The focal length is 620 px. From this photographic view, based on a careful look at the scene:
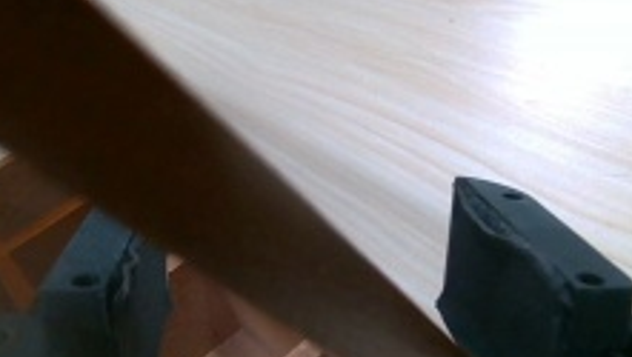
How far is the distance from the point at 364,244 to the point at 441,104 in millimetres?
104

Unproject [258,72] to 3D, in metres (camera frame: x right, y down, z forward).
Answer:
(-0.038, -0.068, 0.401)

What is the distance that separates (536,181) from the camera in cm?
28.4

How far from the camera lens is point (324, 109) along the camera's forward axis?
0.356 meters

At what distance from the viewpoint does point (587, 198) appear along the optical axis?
27.1cm

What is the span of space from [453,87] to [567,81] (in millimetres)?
56

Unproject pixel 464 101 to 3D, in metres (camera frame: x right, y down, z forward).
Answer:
(0.077, -0.040, 0.336)

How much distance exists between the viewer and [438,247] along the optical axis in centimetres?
26.6

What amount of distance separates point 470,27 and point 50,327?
1.189 feet

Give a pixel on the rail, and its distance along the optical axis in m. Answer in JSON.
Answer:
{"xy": [7, 61], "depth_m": 0.048}

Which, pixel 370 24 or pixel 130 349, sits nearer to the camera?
pixel 130 349

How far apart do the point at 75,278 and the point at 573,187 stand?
0.808ft

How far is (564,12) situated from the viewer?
1.249 ft

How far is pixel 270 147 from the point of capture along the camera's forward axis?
34.0cm

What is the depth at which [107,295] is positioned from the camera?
0.072 metres

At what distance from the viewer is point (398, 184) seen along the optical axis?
299 mm

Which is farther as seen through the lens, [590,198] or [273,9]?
[273,9]

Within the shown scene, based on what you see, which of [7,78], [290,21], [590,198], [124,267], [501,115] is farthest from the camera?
[290,21]
